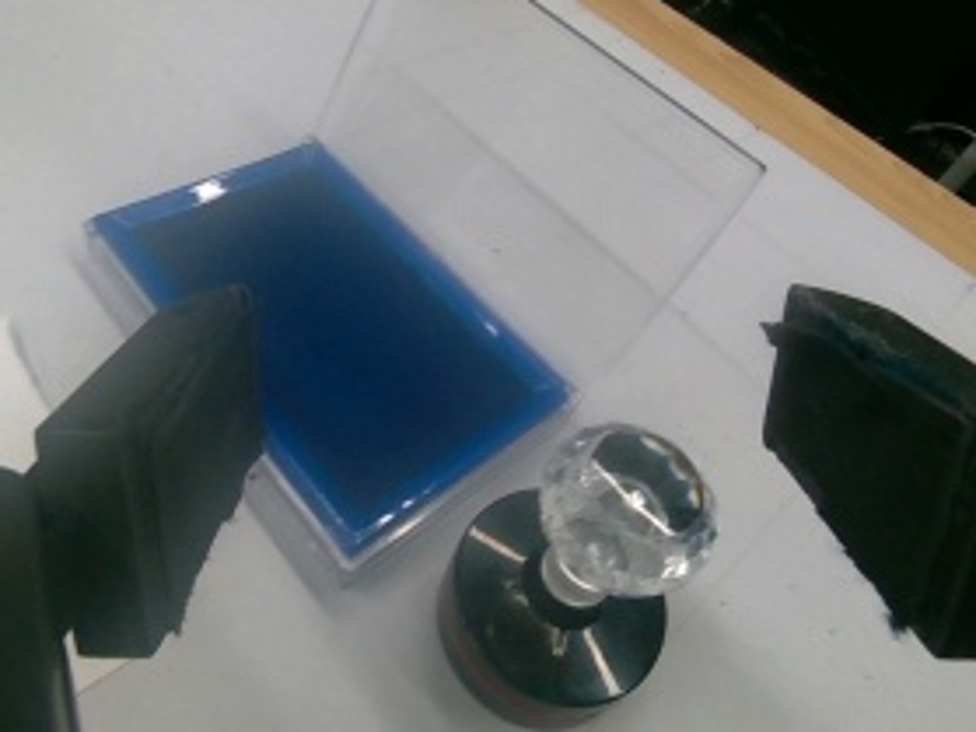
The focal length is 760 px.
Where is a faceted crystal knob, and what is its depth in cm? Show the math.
Pixel: (627, 495)
Opposite edges: (624, 424), (632, 596)
Span in the image = √((632 − 624)² + (596 − 424)²) = 172 px
Real span ≈ 3.2 cm
Depth = focal length × real span ÷ span in the image = 760 × 3.2 ÷ 172 = 14.1 cm
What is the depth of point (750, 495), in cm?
23.5
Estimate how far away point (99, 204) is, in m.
0.257
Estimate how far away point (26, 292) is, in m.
0.228
